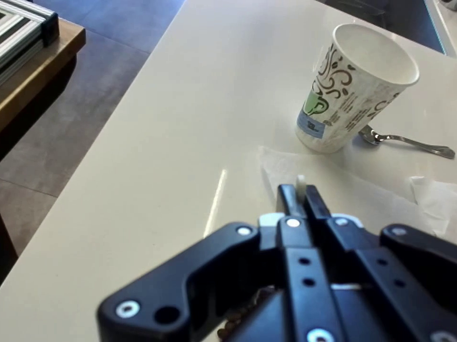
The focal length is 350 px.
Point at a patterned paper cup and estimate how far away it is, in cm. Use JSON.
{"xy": [368, 71], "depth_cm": 29.0}
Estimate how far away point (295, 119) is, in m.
0.41
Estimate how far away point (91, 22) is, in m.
1.74
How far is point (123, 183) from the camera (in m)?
0.29
